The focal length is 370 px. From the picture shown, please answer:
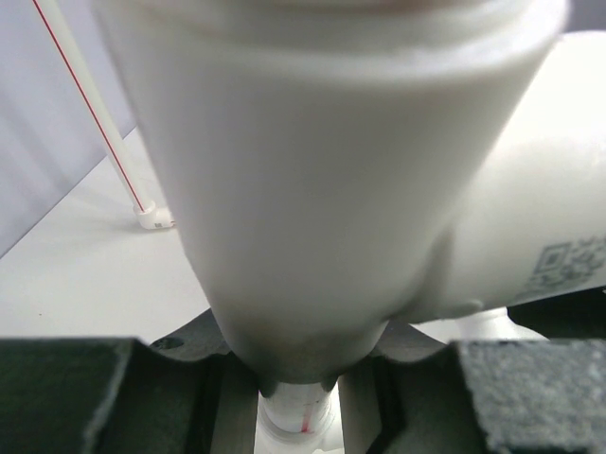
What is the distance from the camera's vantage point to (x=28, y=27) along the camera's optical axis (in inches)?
20.17

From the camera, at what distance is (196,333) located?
3.21 inches

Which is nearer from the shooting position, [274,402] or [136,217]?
[274,402]

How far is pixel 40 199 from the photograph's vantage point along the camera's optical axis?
0.596 meters

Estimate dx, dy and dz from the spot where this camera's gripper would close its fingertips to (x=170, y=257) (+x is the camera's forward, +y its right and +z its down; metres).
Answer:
(0.416, -0.205, 0.025)

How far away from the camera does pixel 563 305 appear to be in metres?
0.249

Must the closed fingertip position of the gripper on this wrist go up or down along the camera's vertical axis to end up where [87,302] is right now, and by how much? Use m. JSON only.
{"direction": "down", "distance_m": 0.084}

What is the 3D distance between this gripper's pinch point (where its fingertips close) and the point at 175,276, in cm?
44.3

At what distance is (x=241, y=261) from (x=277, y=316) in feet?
0.044

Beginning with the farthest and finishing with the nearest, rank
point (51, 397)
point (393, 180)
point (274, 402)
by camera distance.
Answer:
1. point (274, 402)
2. point (393, 180)
3. point (51, 397)

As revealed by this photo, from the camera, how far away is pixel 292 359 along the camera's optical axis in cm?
7.8

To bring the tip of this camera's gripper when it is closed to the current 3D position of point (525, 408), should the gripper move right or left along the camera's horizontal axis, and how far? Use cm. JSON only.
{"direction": "right", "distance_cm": 2.0}

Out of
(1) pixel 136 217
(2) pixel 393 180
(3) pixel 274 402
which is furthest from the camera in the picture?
(1) pixel 136 217

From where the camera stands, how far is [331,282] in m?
0.062

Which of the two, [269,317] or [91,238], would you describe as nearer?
[269,317]

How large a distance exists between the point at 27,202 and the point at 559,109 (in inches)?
27.84

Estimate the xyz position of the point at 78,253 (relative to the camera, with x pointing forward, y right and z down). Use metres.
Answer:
(0.564, -0.351, 0.035)

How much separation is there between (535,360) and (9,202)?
698mm

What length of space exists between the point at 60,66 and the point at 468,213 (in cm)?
69.9

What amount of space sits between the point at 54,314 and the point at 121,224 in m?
0.165

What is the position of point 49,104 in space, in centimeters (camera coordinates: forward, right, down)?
(56.9, -39.9, -19.5)

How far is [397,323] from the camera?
0.086 meters

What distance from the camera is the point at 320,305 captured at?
65 mm

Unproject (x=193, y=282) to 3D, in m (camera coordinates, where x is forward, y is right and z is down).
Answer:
(0.542, -0.165, 0.077)

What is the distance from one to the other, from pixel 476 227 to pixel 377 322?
0.086 ft

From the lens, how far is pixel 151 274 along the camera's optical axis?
21.50 inches

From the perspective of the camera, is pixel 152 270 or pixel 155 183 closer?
pixel 152 270
